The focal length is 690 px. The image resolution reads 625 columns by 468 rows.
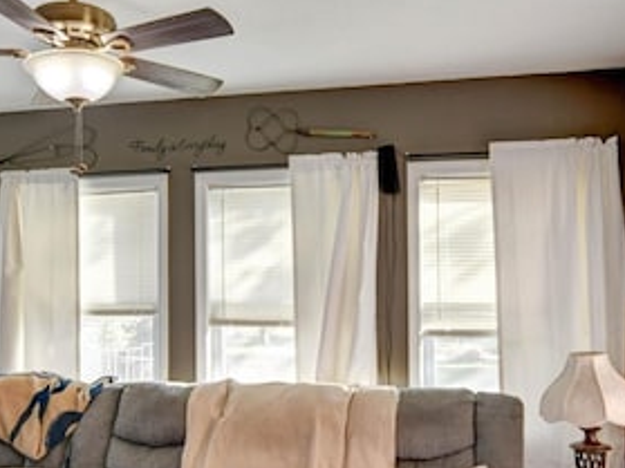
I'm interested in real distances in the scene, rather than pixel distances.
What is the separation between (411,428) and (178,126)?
2.33m

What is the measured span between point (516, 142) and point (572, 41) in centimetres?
63

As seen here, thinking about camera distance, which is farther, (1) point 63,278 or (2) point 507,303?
(1) point 63,278

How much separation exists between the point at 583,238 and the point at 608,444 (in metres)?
1.03

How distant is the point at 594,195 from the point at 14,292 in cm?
345

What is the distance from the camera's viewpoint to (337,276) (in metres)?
3.82

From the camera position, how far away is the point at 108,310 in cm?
433

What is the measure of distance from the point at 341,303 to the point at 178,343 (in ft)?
3.56

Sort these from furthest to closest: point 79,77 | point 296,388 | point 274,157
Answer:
point 274,157 → point 296,388 → point 79,77

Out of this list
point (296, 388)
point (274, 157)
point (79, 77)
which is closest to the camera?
point (79, 77)

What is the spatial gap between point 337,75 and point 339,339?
1439 millimetres

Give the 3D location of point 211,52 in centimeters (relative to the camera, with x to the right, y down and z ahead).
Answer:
(-48, -87, 343)

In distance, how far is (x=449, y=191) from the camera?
381cm

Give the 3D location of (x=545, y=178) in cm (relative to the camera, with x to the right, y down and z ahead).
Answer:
(122, -29, 357)

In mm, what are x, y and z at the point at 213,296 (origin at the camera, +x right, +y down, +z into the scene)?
(-582, 382, 4167)

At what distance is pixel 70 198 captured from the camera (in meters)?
4.40

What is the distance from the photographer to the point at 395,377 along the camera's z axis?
12.6ft

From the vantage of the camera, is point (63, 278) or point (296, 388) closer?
point (296, 388)

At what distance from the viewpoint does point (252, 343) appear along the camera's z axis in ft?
13.4

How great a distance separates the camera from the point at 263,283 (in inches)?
161

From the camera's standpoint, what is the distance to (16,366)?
14.2 feet

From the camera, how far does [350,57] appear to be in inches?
137

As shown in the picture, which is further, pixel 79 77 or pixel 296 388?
pixel 296 388
